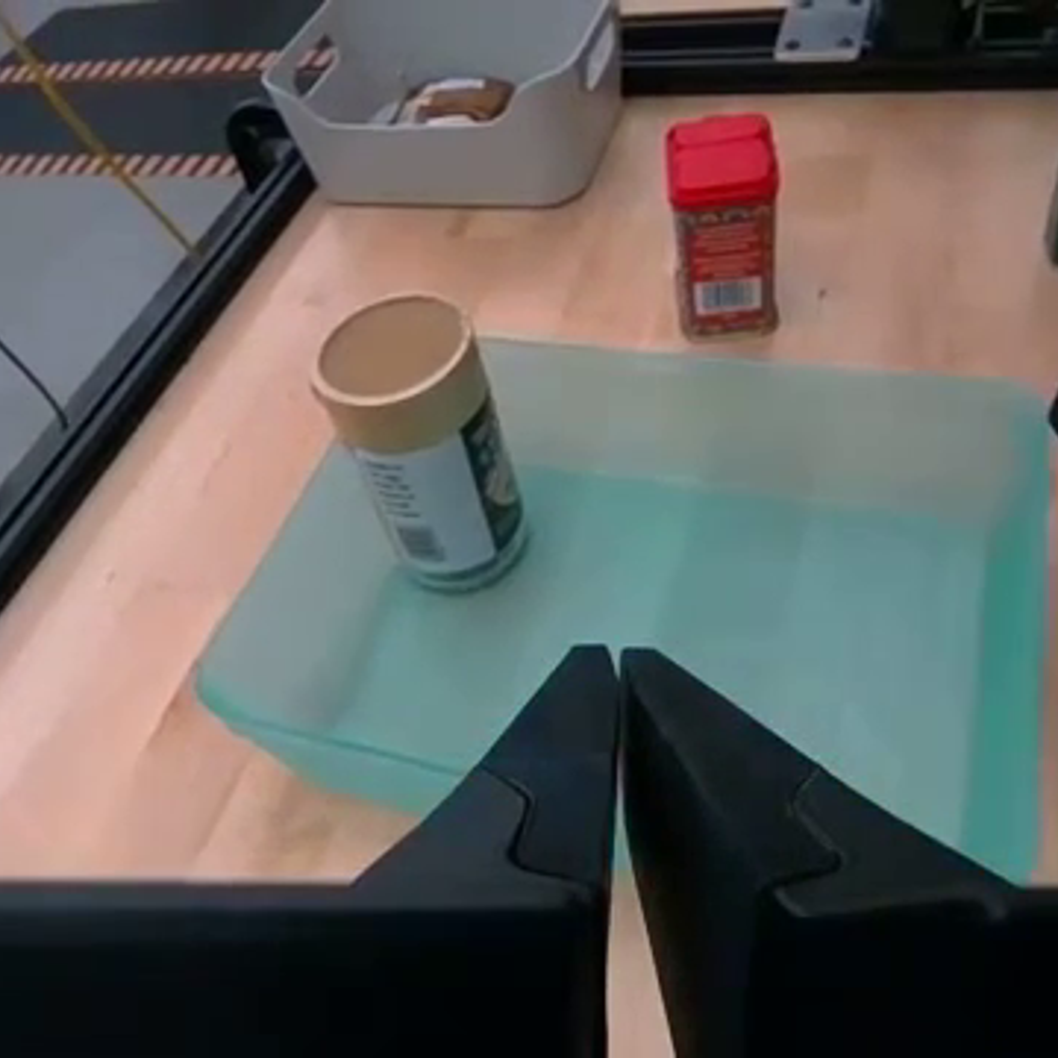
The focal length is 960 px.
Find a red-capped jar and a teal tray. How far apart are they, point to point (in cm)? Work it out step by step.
Red-capped jar: at (721, 148), depth ≈ 42.3 cm
Teal tray: at (792, 512), depth ≈ 39.3 cm
Offset in the image plane ≈ 16.5 cm
Depth offset = 42.3 − 39.3 = 3.0 cm
Straight-line distance = √(offset in the image plane² + depth offset²) = √(16.5² + 3.0²) = 16.8 cm
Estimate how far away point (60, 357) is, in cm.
201.5
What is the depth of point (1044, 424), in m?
0.311
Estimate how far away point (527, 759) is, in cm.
7.7
